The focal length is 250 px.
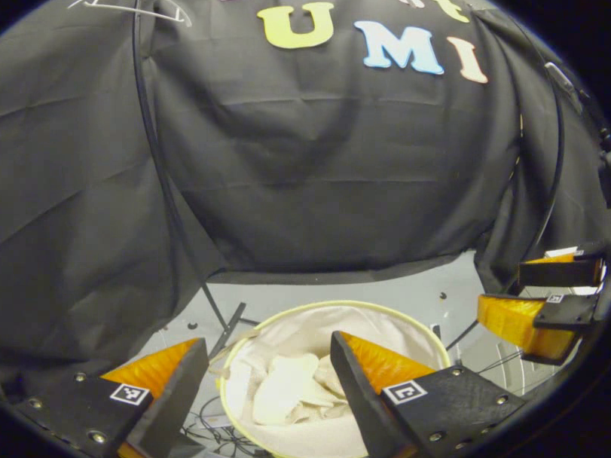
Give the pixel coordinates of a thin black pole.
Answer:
[160,175]

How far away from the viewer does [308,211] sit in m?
0.96

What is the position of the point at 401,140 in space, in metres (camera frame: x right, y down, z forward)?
(0.369, -0.360, 0.789)

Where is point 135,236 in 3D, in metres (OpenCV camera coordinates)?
(-0.617, 0.036, 0.722)

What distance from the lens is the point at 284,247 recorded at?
1.07 metres

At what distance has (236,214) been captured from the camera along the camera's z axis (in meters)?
0.96

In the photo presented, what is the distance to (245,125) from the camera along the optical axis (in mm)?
744

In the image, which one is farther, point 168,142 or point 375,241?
point 375,241

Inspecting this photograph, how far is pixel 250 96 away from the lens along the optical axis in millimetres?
683

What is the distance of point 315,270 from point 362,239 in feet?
0.94

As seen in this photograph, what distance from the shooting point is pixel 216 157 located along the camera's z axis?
80.9 cm

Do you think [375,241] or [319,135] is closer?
[319,135]

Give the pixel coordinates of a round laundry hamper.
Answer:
[334,322]

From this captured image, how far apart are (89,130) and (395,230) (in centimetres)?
124.8

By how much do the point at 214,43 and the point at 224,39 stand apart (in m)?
0.04

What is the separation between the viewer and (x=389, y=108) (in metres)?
0.72

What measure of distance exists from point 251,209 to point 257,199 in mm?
54

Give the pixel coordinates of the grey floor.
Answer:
(402,288)

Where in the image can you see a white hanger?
[132,1]

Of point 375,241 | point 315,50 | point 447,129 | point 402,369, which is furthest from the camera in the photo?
point 375,241

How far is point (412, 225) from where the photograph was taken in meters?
1.00
